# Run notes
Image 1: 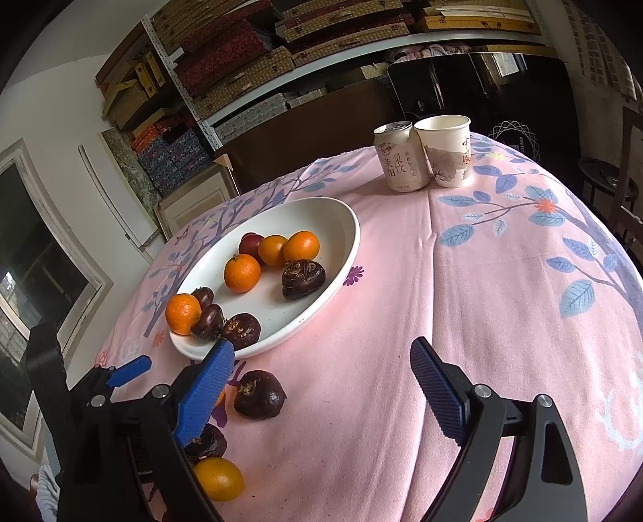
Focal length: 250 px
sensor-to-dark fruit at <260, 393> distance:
0.163 m
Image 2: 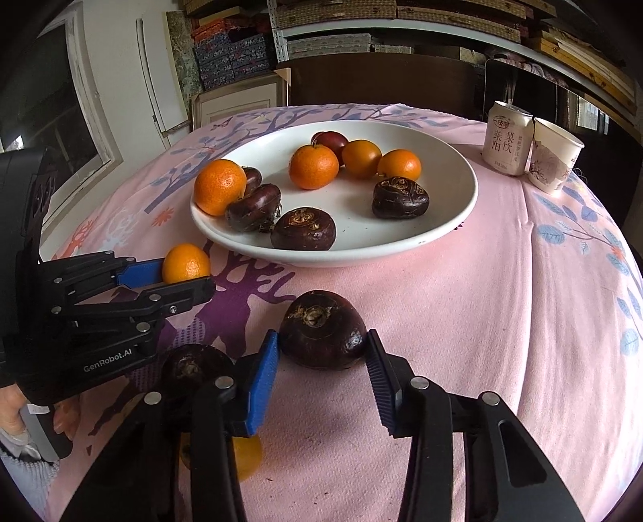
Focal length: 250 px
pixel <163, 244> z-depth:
0.210 m
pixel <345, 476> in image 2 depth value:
0.085 m
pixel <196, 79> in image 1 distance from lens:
0.767 m
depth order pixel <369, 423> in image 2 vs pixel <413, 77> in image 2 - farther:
pixel <413, 77> in image 2
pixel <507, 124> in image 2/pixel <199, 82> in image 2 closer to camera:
pixel <507, 124> in image 2
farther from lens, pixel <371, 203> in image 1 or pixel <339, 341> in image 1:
pixel <371, 203> in image 1
